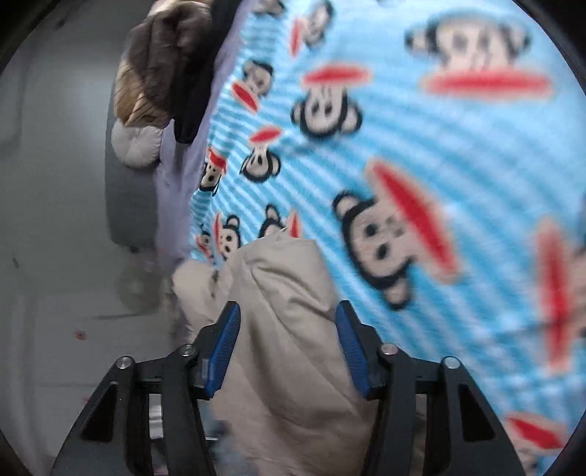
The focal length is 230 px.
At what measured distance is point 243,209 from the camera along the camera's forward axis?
25.5cm

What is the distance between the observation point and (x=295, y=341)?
134 millimetres

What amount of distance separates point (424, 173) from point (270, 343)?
0.445 ft

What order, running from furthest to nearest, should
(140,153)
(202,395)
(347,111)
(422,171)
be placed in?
(140,153) → (347,111) → (422,171) → (202,395)

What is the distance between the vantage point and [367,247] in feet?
0.410

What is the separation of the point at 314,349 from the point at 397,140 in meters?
0.127

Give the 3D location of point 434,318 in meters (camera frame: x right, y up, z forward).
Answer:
(0.074, -0.034, 0.092)

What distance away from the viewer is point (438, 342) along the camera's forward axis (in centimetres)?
9.0

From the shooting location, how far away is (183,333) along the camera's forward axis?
0.810 meters

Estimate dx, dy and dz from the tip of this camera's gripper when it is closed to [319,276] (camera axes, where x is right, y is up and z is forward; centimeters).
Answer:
(2.0, 2.0, 1.5)

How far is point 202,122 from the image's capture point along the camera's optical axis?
38.1 cm

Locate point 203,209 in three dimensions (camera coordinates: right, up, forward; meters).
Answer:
(-0.141, 0.068, 0.356)

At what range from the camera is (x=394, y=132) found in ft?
0.322

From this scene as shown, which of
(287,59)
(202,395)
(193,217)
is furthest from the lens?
(193,217)

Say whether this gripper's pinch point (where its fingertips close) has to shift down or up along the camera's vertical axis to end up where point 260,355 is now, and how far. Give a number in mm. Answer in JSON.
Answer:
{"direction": "down", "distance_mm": 39}

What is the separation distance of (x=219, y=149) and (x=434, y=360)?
338 mm

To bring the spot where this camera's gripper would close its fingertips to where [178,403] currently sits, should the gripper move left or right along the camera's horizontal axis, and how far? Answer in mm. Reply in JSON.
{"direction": "left", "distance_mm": 34}

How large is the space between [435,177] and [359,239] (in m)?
0.059

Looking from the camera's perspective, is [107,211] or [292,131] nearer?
[292,131]

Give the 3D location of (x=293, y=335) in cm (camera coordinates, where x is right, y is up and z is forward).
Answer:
(0.4, -5.4, 13.6)

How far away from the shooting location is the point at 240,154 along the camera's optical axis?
0.841 feet

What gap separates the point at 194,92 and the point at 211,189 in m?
0.291

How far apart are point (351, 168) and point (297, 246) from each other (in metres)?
0.065

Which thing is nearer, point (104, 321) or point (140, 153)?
point (140, 153)

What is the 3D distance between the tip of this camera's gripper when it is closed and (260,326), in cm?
3.3

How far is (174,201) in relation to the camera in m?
0.643

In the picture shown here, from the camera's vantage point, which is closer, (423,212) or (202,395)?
(202,395)
